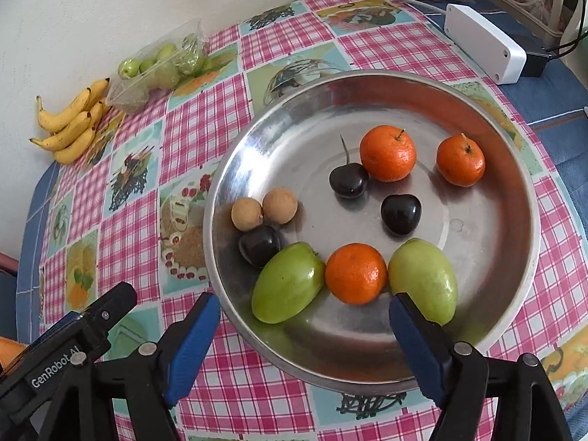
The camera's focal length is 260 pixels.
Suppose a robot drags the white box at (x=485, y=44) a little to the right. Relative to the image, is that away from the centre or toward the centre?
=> away from the centre
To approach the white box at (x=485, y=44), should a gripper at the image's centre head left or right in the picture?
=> right
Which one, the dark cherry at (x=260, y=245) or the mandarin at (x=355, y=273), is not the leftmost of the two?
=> the mandarin
